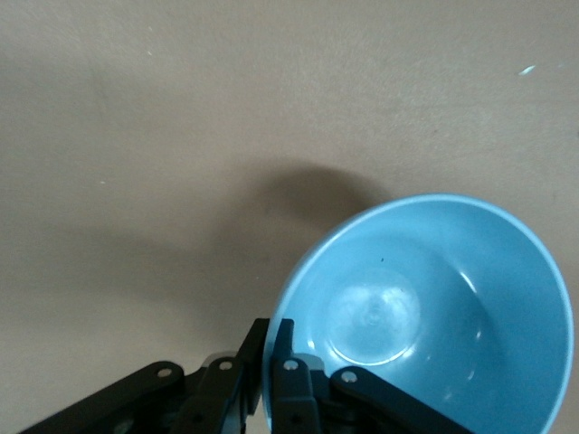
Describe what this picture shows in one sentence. A black robot gripper is at the rim of a shiny light blue bowl above a plain beige surface, with a soft shadow beside it.
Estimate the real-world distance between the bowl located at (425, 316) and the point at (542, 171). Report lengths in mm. approx. 123 millimetres
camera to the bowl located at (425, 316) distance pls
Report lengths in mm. approx. 196 millimetres
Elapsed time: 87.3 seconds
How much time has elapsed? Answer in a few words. 87.3 seconds
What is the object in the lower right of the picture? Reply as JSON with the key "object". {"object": "blue bowl"}
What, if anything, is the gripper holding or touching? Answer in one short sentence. The gripper has its fingers on either side of a blue bowl's rim.
